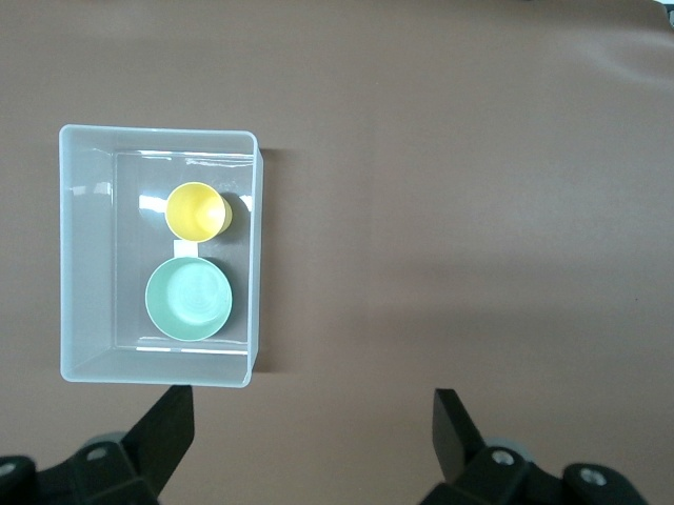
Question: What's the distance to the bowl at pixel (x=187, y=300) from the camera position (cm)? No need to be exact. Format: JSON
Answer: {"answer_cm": 61}

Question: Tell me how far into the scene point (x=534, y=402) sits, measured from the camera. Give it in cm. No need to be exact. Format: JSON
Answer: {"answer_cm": 63}

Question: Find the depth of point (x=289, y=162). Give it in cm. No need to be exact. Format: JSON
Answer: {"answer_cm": 60}

